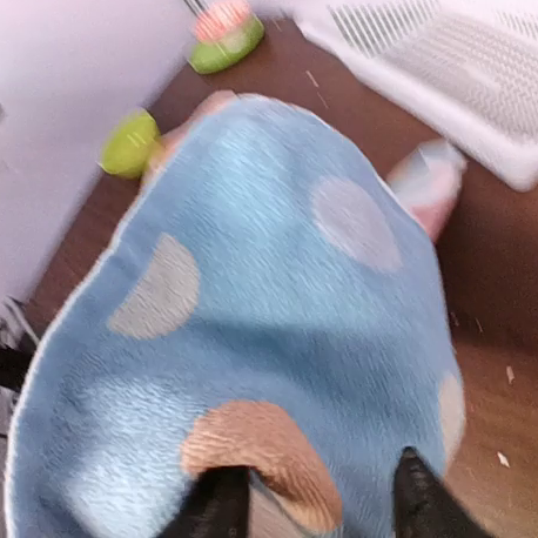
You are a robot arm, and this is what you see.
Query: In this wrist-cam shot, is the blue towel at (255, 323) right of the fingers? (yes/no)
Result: no
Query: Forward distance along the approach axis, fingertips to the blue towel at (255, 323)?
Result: 0.03 m
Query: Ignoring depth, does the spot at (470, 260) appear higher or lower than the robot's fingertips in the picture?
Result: higher
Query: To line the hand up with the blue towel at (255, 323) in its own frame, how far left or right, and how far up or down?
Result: left: 0.02 m / up: 0.03 m
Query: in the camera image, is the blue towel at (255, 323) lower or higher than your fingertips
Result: higher
